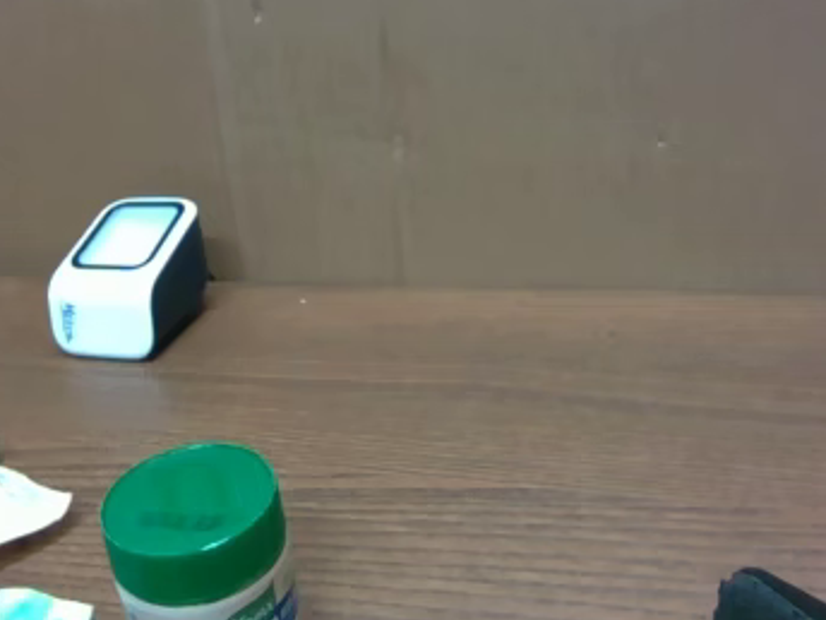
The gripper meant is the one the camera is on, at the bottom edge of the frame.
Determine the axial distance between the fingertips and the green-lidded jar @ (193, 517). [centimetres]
15.0cm
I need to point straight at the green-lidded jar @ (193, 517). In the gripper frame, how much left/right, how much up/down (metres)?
0.054m to the left; 0.106m down
